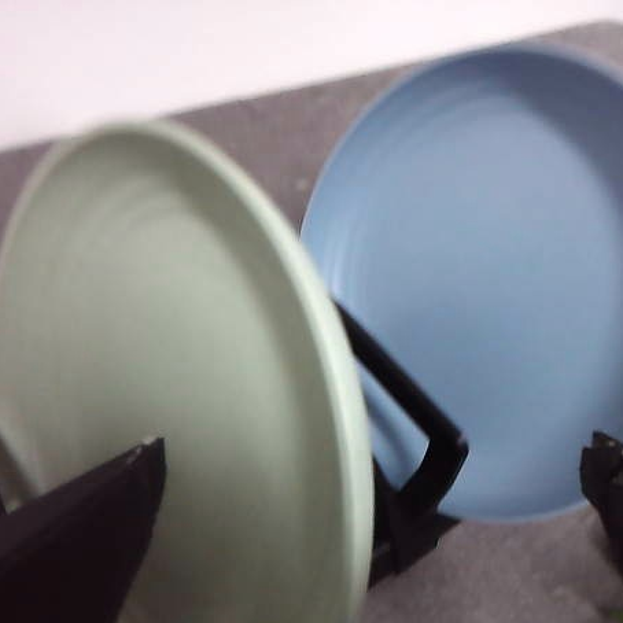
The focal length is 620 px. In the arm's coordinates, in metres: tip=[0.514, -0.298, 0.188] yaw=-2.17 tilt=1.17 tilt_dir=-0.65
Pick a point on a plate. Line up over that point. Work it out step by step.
Plate: at (512, 220)
Spot straight below the gripper: (369, 499)
Error right in the picture ≈ 0.065 m
Error up in the picture ≈ 0.156 m
Picture right, in the arm's axes = (cos(yaw), sin(yaw)) = (cos(-2.17), sin(-2.17)) = (-0.564, -0.826)
Picture up, in the arm's axes = (-sin(yaw), cos(yaw)) = (0.826, -0.564)
Move = error right × picture right + error up × picture up = 0.065 × (-0.564, -0.826) + 0.156 × (0.826, -0.564) = (0.092, -0.142) m
New position = tip + move = (0.514, -0.298) + (0.092, -0.142) = (0.606, -0.440) m
Length of the move = √(0.092² + (-0.142)²) = 0.169 m
Lined up to begin with (within 0.02 m)? 0.169 ≥ 0.02, so no
